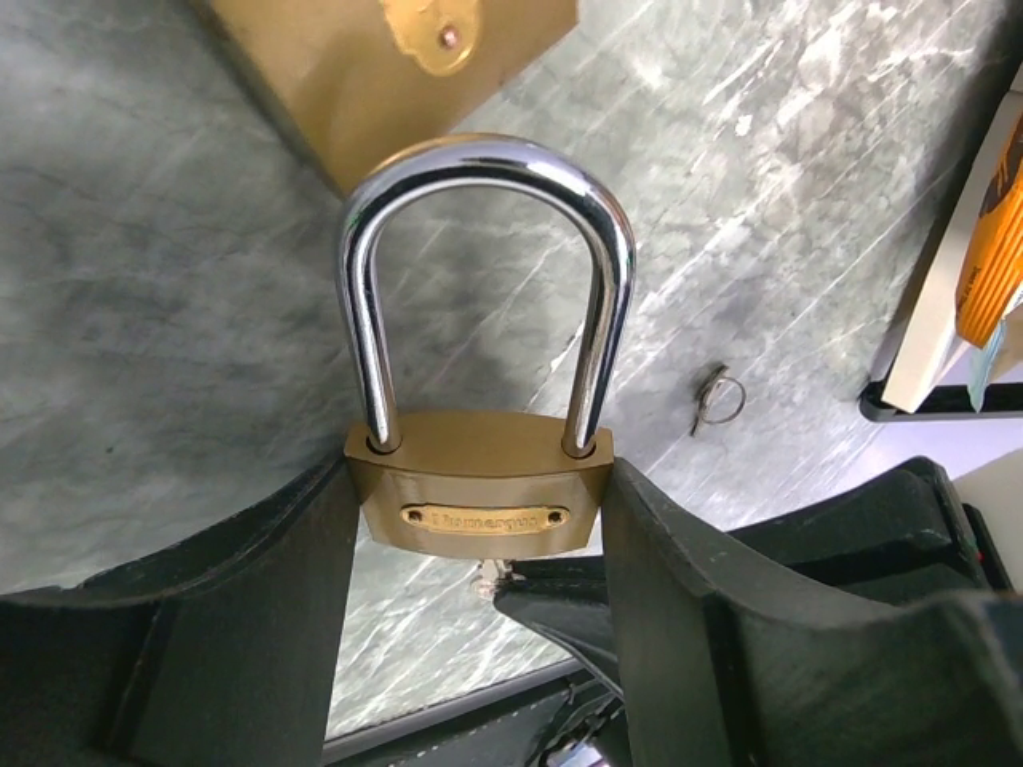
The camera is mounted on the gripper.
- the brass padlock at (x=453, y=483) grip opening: 0.049 meters
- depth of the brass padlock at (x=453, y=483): 0.133 meters
